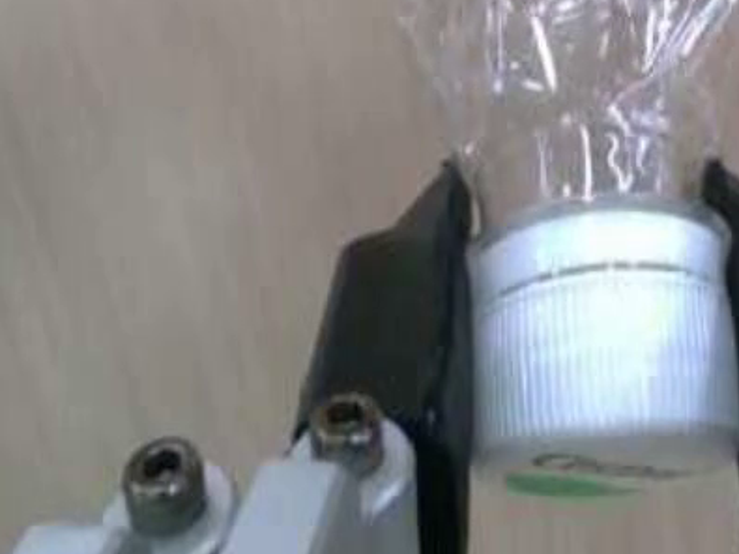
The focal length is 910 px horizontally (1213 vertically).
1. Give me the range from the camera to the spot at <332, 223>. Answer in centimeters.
34.5 cm
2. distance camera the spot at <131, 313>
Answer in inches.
12.6 in
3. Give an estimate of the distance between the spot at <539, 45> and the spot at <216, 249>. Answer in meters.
0.232 m
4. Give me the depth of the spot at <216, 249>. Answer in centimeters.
33.7 cm
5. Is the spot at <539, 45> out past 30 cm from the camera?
no
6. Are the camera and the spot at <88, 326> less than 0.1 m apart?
no
